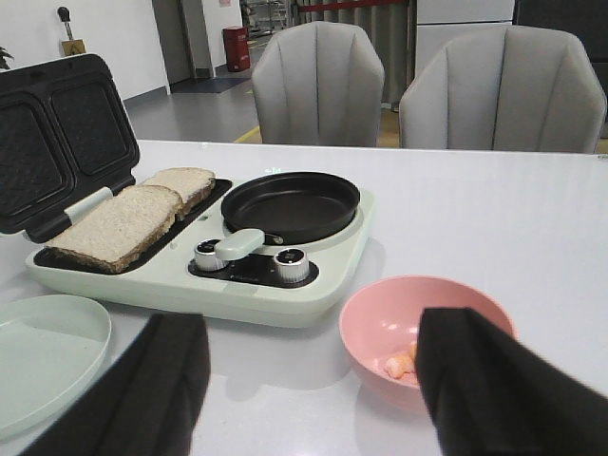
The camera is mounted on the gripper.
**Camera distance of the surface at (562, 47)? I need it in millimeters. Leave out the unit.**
1138

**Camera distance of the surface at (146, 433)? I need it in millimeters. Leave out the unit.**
70

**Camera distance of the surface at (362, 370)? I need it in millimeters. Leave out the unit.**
338

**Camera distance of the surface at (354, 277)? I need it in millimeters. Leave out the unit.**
526

